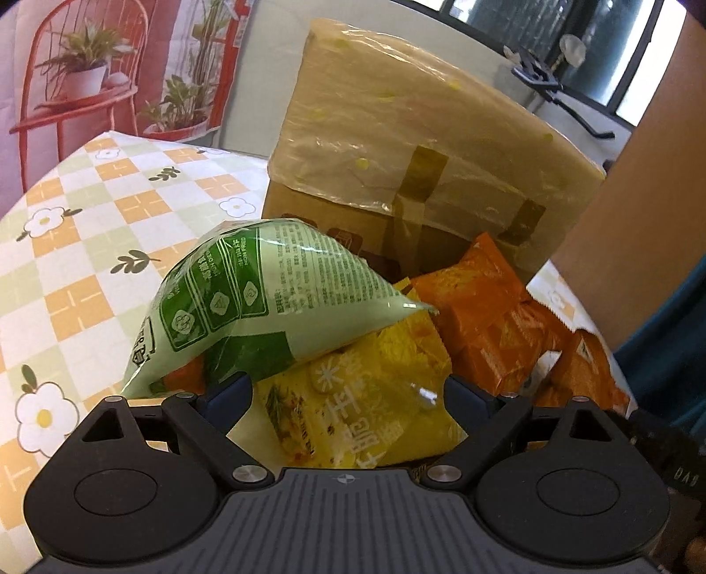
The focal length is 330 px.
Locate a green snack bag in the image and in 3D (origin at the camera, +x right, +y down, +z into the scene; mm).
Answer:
[247,300], at (-47, 1, 144)

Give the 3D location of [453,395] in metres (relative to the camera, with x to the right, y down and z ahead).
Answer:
(0.042, 0.040, 0.130)

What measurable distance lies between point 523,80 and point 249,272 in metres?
1.280

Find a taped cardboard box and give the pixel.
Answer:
(419, 150)

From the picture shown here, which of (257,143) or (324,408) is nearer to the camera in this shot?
(324,408)

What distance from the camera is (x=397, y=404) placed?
0.169 m

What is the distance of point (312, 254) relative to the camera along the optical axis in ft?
0.508

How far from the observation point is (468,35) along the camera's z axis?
121.4cm

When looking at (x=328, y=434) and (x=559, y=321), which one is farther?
(x=559, y=321)

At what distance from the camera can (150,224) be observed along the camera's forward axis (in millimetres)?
291

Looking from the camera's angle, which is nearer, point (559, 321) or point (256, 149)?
point (559, 321)

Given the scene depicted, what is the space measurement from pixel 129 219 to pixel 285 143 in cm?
19.0

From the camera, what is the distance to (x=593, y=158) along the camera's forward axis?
3.368 feet

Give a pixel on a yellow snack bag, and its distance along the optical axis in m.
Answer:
(353, 411), 0.166 m

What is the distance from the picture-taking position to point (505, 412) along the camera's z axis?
8.5 cm

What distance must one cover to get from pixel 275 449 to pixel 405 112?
25.0 cm

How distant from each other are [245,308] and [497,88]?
1.857 m

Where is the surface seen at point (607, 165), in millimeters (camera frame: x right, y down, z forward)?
(803, -420, 747)

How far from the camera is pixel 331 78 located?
20.1cm

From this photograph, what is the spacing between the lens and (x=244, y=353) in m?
0.147
